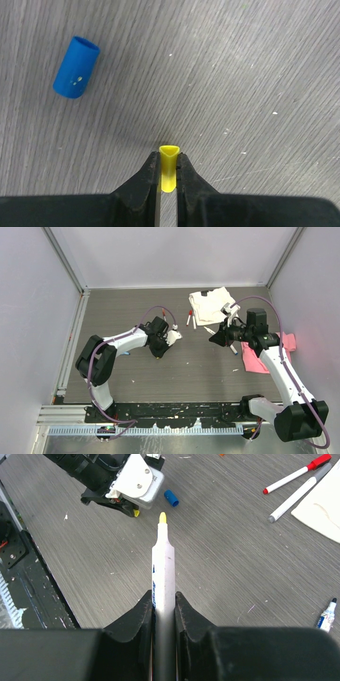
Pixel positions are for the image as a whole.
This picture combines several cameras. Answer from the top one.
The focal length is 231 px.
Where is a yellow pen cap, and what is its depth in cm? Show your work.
Pixel: (168, 168)
Opposite edges: (169, 145), (169, 192)
Apparent size = 192 − 145 = 47 px
Actual size ≈ 2.9 cm
Depth = focal length × actual size / apparent size = 231 × 2.9 / 47 = 14.3 cm
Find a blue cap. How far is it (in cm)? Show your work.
Pixel: (76, 67)
Opposite edges: (64, 96), (87, 40)
Apparent size = √((87 − 64)² + (96 − 40)²) = 61 px
Actual size ≈ 3.3 cm
Depth = focal length × actual size / apparent size = 231 × 3.3 / 61 = 12.5 cm
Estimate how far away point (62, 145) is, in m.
0.155
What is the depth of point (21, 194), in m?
0.173
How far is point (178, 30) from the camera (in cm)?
12.6
